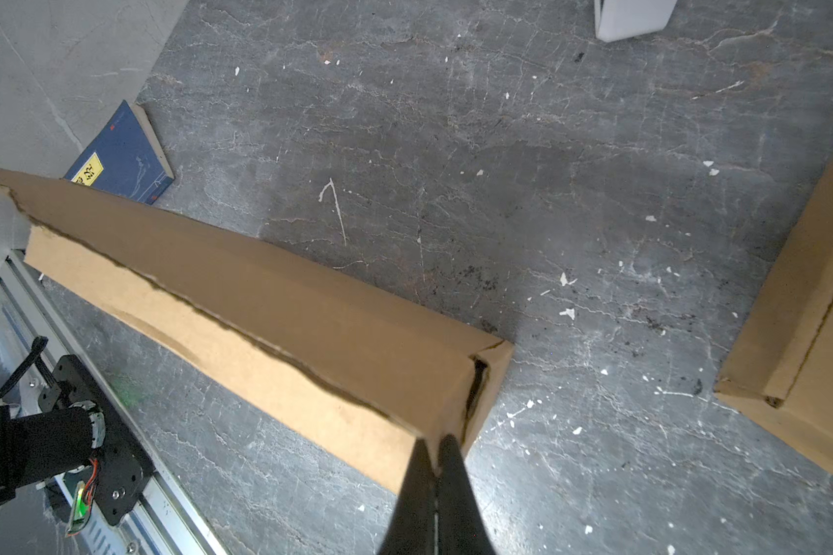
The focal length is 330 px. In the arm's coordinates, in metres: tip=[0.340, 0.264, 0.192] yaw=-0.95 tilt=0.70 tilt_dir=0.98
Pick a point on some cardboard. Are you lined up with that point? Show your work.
Cardboard: at (824, 374)
Going straight down, the gripper lands at: (498, 368)
Error right in the picture ≈ 0.171 m
Error up in the picture ≈ 0.008 m
Picture right, in the arm's axes = (cos(yaw), sin(yaw)) = (cos(-0.95), sin(-0.95)) = (0.582, -0.813)
Picture up, in the arm's axes = (-sin(yaw), cos(yaw)) = (0.813, 0.582)
Move = error right * picture right + error up * picture up = 0.171 * (0.582, -0.813) + 0.008 * (0.813, 0.582) = (0.106, -0.134) m
Target = tip + move = (0.340, 0.264) + (0.106, -0.134) = (0.446, 0.130) m
Distance to move = sqrt(0.106^2 + (-0.134)^2) = 0.171 m
Lined up (within 0.02 m)? 0.171 >= 0.02, so no
